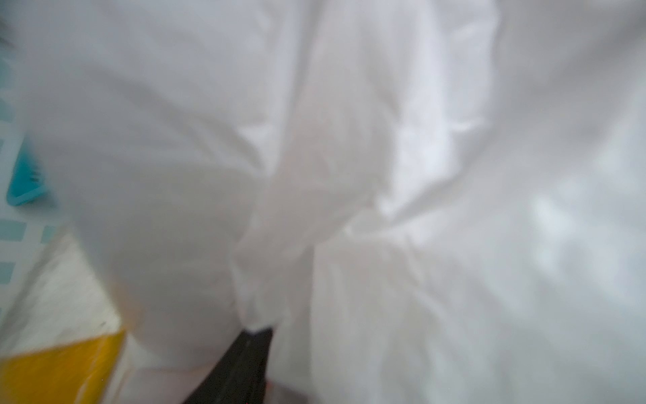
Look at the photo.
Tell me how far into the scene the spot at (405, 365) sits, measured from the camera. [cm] 7.2
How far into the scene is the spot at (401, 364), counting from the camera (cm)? 7.6
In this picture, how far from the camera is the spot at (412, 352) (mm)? 70
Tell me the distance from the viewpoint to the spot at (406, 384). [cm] 7.9
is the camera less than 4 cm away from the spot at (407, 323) No.
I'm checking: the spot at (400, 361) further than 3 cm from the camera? Yes.
